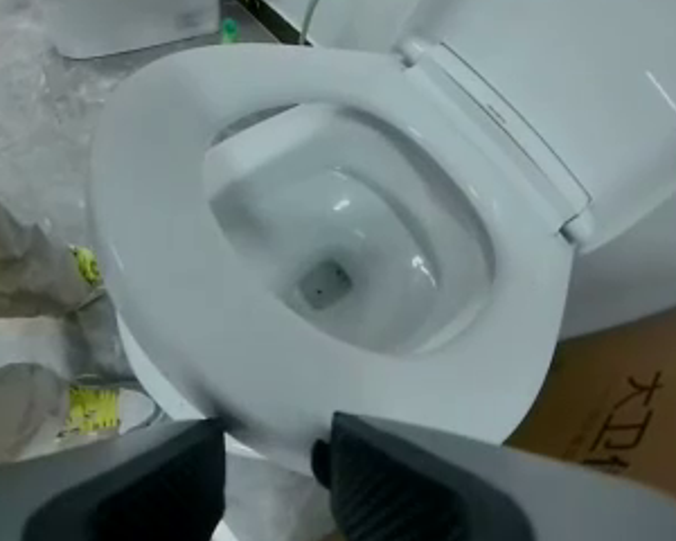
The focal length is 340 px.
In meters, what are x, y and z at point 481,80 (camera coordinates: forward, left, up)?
(0.419, -0.203, 0.254)

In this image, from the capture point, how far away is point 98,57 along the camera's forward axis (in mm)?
793

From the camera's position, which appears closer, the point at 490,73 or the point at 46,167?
the point at 490,73

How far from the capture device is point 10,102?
2.120 feet

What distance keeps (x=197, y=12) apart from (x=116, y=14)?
269 millimetres

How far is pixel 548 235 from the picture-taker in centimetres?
38.8

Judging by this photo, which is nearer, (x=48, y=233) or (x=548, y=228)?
(x=548, y=228)

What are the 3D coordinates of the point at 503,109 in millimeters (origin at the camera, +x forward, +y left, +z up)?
(410, -224, 206)

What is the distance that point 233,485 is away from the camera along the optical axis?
1.872ft

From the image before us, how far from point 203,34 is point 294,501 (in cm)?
137.2

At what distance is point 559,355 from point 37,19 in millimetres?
1976

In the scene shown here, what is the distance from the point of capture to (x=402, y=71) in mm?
422

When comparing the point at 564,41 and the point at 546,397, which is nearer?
the point at 564,41

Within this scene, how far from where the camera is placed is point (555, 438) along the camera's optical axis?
0.478m

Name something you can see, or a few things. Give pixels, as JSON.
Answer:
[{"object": "seat", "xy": [167, 244]}]

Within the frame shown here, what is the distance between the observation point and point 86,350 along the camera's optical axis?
55.4 centimetres

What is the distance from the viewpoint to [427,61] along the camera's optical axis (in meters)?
0.423

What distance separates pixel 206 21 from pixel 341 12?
0.485m
